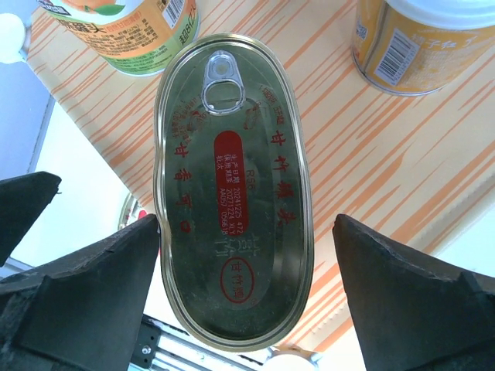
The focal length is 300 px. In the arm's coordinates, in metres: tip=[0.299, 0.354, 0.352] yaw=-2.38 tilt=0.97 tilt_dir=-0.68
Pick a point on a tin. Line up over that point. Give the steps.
Tin: pixel (233, 192)
Spot straight below the gripper: (246, 219)
Gap right in the image ~ -0.005 m
Gap up in the image ~ 0.013 m
Image right, in the arm's axes = (cos(yaw), sin(yaw)) = (cos(-2.38), sin(-2.38)) = (-0.724, -0.690)
Image up, in the arm's axes = (-sin(yaw), cos(yaw)) = (0.690, -0.724)
Move = gap right * image right + gap up * image up = -0.005 * (-0.724, -0.690) + 0.013 * (0.690, -0.724) = (0.013, -0.006) m
Target = tip + move = (0.299, 0.354) + (0.013, -0.006) = (0.312, 0.348) m
Length of the move = sqrt(0.013**2 + (-0.006)**2) = 0.014 m
Lined up before the move (within 0.02 m)? 0.014 < 0.02, so yes
